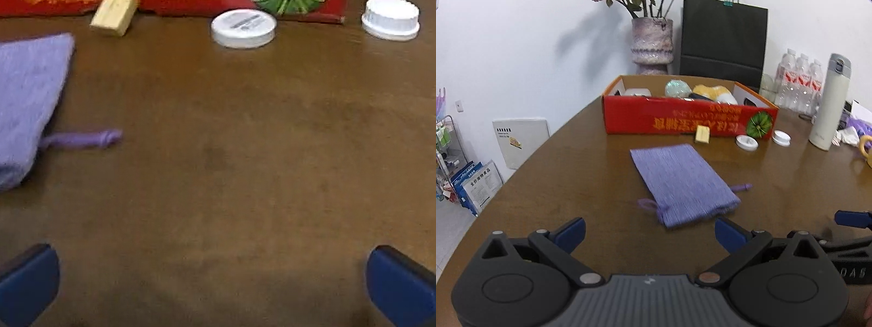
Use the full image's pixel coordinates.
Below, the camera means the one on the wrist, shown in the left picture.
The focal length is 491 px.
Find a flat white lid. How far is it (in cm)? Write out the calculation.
Location: (243, 27)
Endpoints: (211, 29), (274, 29)
Apparent size = 274 − 211 = 63 px
Real size ≈ 4.0 cm
Distance = focal length × real size ÷ apparent size = 491 × 4.0 ÷ 63 = 31.2 cm
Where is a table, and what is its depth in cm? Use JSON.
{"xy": [346, 133], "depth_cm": 23.1}
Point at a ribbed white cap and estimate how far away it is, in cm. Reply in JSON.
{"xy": [391, 17], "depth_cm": 30.1}
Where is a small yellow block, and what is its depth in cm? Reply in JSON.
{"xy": [114, 12], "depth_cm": 31.4}
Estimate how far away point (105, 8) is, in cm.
31.6
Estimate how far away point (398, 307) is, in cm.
11.1
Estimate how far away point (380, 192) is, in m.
0.20
